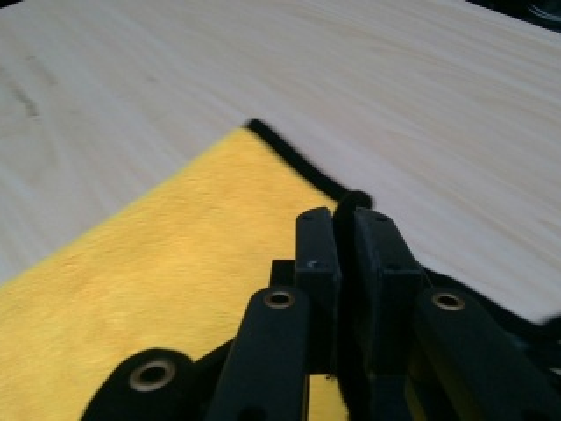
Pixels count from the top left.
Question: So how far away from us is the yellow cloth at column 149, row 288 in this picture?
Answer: 18.2 cm.

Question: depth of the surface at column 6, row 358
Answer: 16.7 cm.

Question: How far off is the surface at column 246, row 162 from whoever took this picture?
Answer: 20.7 cm.

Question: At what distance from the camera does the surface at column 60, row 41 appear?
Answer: 33.8 cm.

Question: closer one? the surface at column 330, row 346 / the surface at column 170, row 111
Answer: The surface at column 330, row 346.

